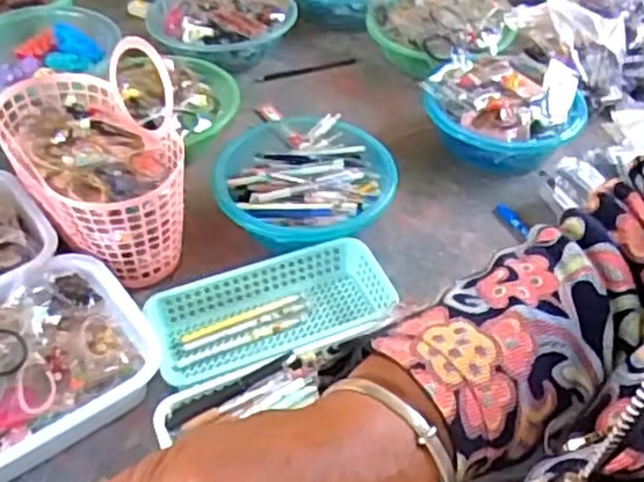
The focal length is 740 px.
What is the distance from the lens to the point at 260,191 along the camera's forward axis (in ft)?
3.079

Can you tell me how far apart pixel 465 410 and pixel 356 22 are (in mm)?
1171

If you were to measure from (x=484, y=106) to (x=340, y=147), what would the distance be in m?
0.222

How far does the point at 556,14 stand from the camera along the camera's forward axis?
3.871 ft

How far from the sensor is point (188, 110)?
1.069 m

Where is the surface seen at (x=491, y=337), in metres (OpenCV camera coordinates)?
(0.065, 0.037, 0.281)

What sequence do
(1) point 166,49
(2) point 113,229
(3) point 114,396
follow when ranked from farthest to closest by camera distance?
(1) point 166,49 → (2) point 113,229 → (3) point 114,396

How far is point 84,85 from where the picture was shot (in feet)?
3.148

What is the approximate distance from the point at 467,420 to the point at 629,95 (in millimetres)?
1059

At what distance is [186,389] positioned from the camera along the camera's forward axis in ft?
2.473

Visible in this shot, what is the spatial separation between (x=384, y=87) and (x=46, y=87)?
54.4cm

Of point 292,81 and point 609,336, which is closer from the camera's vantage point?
point 609,336

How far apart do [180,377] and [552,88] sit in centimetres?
67.1

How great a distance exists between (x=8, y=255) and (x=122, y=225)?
0.166 m

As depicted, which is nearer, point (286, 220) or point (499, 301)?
point (499, 301)

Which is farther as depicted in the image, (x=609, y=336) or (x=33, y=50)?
(x=33, y=50)

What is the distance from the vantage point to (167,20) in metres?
1.282

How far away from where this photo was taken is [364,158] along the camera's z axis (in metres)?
0.991

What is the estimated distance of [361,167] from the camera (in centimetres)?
97.3

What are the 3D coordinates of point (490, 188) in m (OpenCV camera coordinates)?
(0.245, -0.076, 1.073)

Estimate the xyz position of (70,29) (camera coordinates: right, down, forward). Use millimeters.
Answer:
(-408, -344, 1250)

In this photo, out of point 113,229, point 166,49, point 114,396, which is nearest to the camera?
point 114,396

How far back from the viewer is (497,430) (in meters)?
0.266
